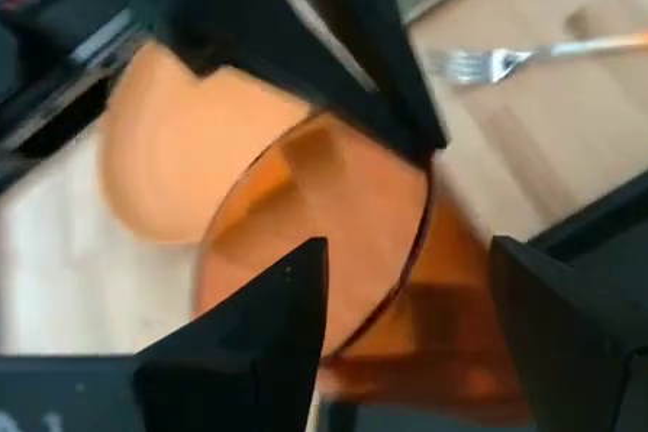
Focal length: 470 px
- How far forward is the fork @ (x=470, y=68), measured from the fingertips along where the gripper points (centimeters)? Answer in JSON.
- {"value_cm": 27.3}
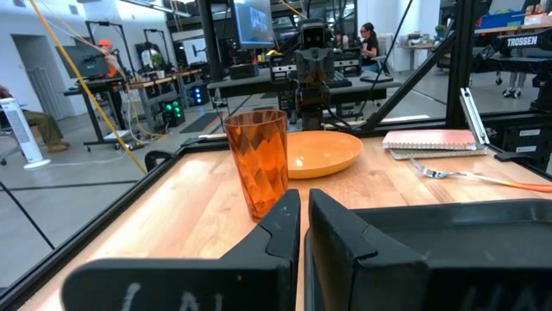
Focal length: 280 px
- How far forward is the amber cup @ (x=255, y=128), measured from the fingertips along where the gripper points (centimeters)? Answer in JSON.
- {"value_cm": 24.9}
